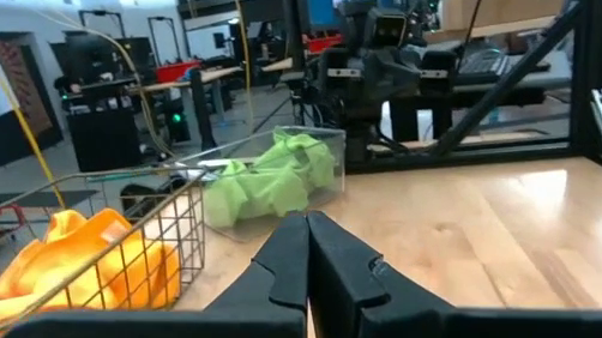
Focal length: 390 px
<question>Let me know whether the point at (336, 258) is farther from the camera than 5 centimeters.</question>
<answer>yep</answer>
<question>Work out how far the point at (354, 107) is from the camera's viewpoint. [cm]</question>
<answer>66.7 centimeters</answer>
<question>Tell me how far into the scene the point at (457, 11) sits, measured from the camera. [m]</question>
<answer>2.159 meters</answer>
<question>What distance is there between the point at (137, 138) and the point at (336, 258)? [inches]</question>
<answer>192.7 inches</answer>
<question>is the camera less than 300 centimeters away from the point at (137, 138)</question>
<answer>nope</answer>
